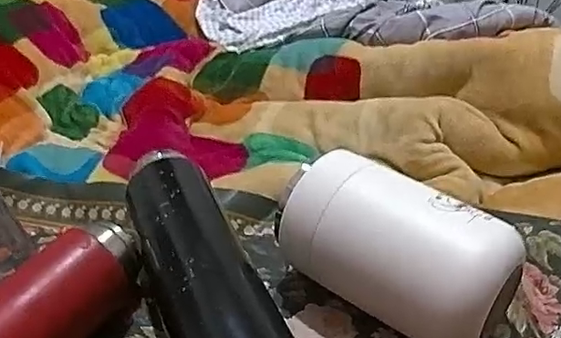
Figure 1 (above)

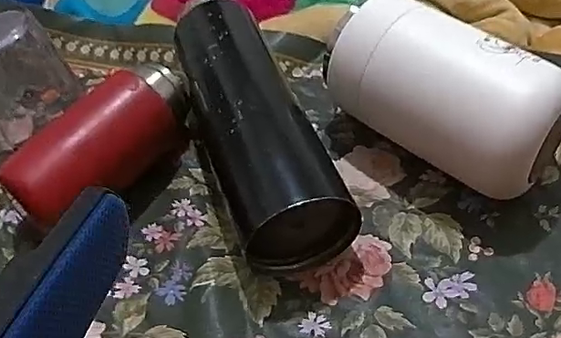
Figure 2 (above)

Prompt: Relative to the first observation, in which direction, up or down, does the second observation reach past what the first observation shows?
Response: down

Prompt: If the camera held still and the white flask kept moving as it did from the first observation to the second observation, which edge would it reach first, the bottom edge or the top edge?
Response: the top edge

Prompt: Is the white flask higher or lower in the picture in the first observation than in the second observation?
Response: lower

